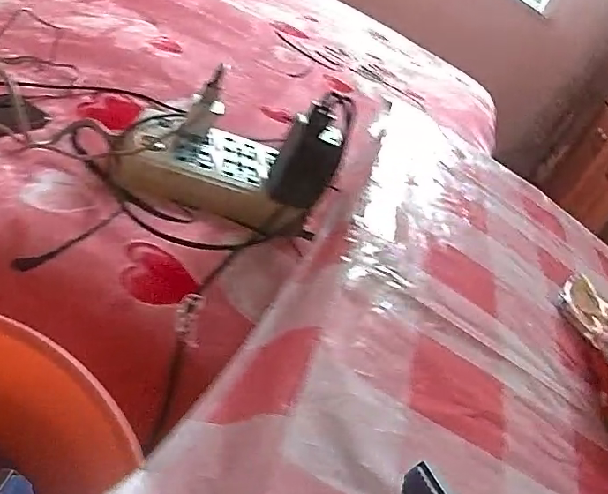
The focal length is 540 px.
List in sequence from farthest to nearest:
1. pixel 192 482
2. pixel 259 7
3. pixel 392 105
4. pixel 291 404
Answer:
pixel 259 7
pixel 392 105
pixel 291 404
pixel 192 482

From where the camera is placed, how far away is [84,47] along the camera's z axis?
621 millimetres

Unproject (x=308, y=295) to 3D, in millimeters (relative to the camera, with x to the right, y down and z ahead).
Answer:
(2, 24, 269)

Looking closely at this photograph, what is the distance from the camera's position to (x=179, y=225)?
39.6 cm

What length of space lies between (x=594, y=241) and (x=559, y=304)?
9.67 inches

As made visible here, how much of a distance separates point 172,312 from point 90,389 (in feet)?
0.291

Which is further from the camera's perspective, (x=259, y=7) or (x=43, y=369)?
(x=259, y=7)

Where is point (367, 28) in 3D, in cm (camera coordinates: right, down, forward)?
(20.8, -66.0, 154.0)

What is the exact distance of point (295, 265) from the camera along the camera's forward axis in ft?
1.375

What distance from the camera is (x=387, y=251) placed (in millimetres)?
310

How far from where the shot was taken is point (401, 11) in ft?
8.418

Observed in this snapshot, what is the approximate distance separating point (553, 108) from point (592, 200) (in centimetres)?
88.1

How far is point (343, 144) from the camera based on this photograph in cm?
43.0

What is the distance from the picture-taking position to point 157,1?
0.876 meters

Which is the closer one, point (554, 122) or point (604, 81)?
point (604, 81)

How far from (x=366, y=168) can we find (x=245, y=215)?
108 millimetres

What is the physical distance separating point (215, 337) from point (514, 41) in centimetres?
266.3

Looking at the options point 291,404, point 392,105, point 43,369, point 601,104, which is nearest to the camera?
point 291,404

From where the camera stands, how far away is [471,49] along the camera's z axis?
8.350ft

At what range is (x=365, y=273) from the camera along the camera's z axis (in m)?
0.280

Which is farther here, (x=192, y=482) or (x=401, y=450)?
(x=401, y=450)

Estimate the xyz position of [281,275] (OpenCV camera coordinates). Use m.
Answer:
(-0.017, 0.021, 0.399)

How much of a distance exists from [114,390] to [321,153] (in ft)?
0.797
